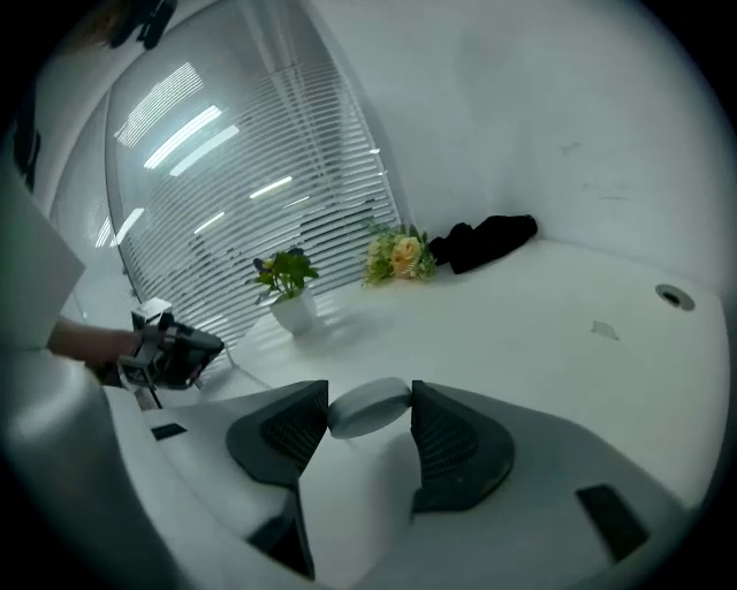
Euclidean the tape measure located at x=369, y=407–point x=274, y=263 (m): 0.253
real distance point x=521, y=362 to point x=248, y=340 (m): 0.486
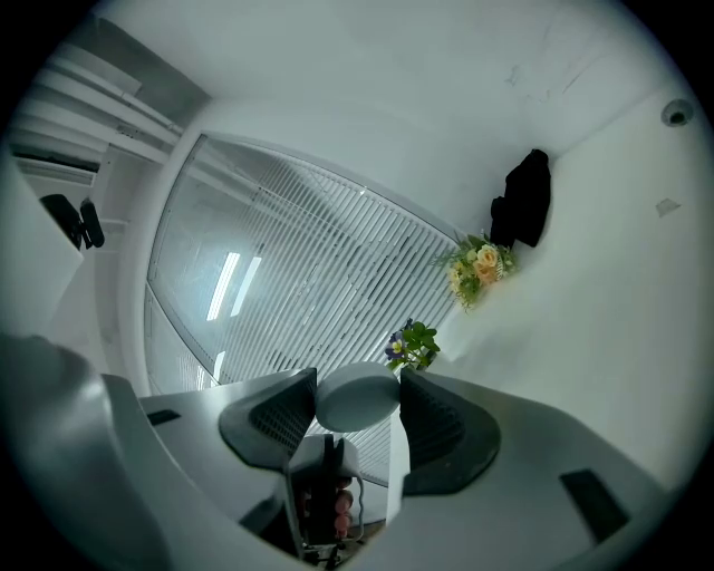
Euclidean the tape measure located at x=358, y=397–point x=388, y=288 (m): 0.460
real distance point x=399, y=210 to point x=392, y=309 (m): 0.312
